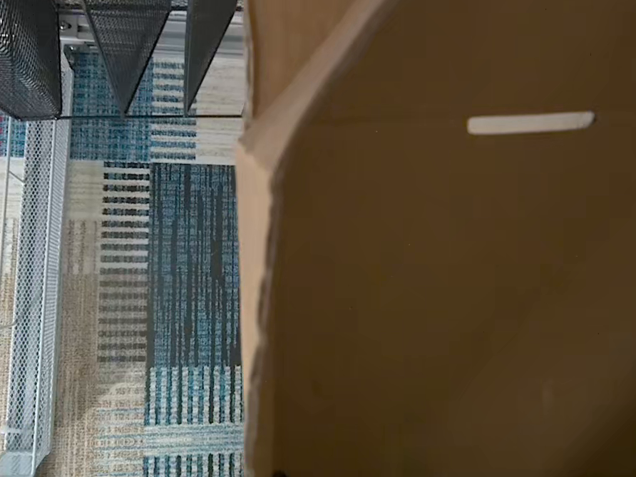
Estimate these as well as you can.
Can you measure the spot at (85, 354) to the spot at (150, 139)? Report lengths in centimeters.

approximately 27.4 centimeters

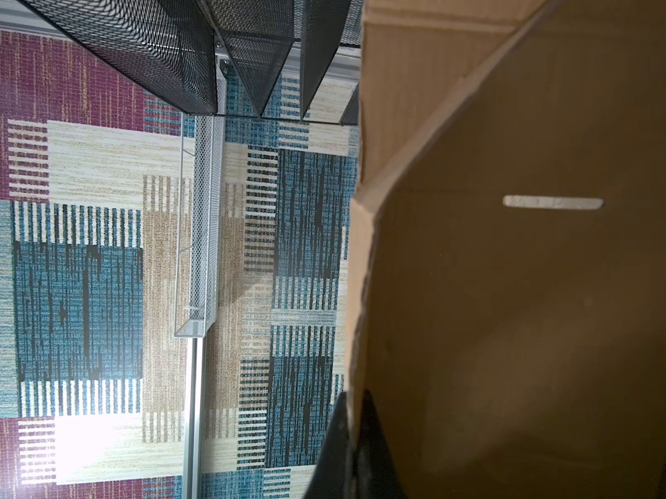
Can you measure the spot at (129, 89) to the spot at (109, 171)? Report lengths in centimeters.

approximately 15.0 centimeters

